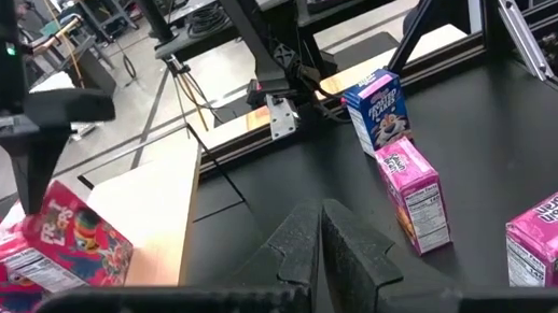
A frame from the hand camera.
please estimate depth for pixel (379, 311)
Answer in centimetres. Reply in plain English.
About 5.7 cm.
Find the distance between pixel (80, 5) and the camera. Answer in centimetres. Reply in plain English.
About 445.3 cm from the camera.
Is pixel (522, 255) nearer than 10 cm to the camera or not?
Nope
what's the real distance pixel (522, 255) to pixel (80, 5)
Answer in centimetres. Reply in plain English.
Around 538.3 cm.
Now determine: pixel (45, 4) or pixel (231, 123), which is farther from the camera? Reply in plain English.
That's pixel (45, 4).
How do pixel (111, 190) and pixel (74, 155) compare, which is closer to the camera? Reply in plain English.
Pixel (111, 190), by the look of it.
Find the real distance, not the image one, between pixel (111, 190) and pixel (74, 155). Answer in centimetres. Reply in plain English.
I get 322.2 cm.
